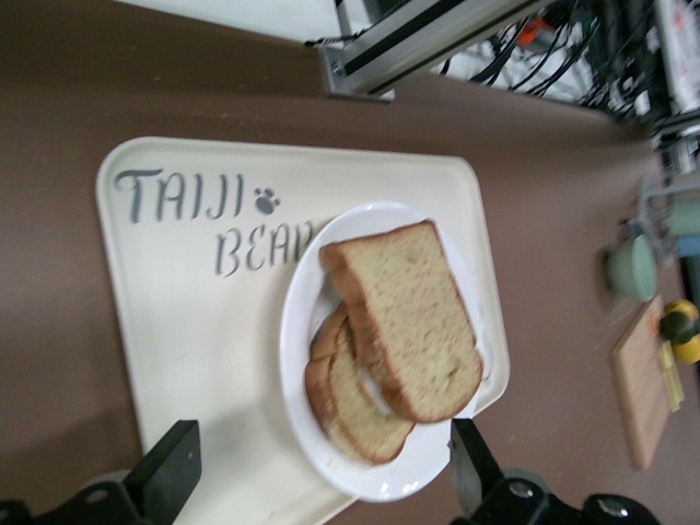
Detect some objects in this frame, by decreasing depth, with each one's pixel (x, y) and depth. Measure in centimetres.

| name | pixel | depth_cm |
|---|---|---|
| metal dish rack | [655, 200] | 101.3 |
| dark green avocado | [677, 327] | 90.6 |
| wooden cutting board | [638, 370] | 80.1 |
| light green cup | [630, 267] | 74.5 |
| bread slice | [411, 326] | 29.6 |
| white plate | [311, 298] | 29.2 |
| bread slice | [337, 400] | 27.2 |
| white tray | [205, 240] | 27.0 |

